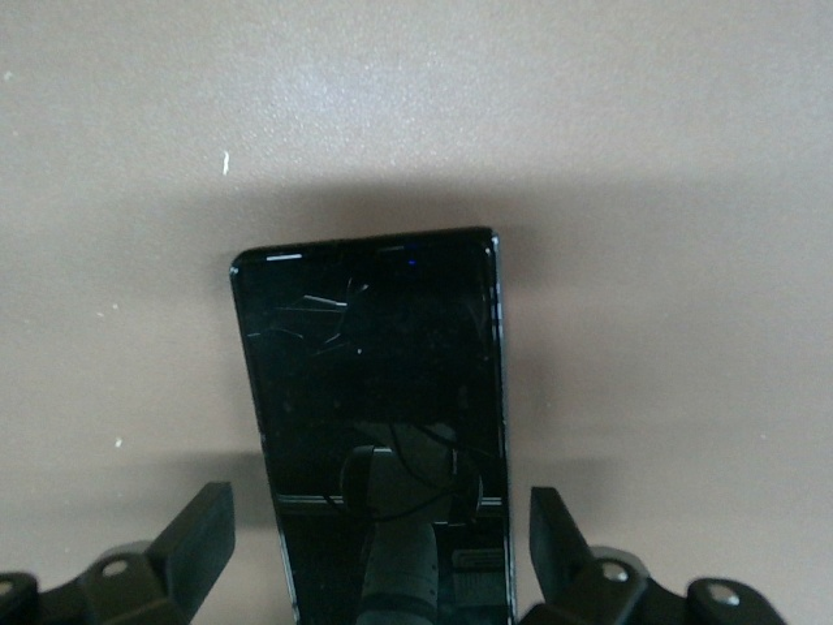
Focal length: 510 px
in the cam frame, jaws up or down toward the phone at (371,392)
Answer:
up
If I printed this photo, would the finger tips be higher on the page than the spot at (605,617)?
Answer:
yes
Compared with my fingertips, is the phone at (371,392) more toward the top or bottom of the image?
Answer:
top
